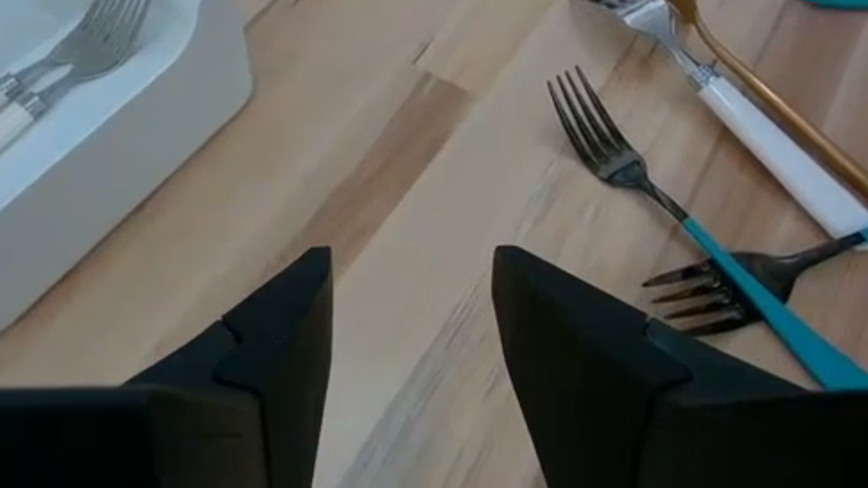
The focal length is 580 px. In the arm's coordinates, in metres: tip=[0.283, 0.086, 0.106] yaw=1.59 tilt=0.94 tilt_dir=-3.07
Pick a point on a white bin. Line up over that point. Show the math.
White bin: pixel (86, 182)
Going straight down, the gripper lands at: (414, 405)
Error right in the image ~ -0.122 m
Error up in the image ~ 0.075 m
Image right, in the arm's axes = (cos(yaw), sin(yaw)) = (cos(1.59), sin(1.59)) = (-0.019, 1.000)
Image up, in the arm's axes = (-sin(yaw), cos(yaw)) = (-1.000, -0.019)
Move = error right * image right + error up * image up = -0.122 * (-0.019, 1.000) + 0.075 * (-1.000, -0.019) = (-0.073, -0.123) m
New position = tip + move = (0.283, 0.086) + (-0.073, -0.123) = (0.210, -0.037) m
Length of the move = sqrt((-0.073)**2 + (-0.123)**2) = 0.143 m
Lined up before moving (within 0.02 m)? 0.143 >= 0.02, so no
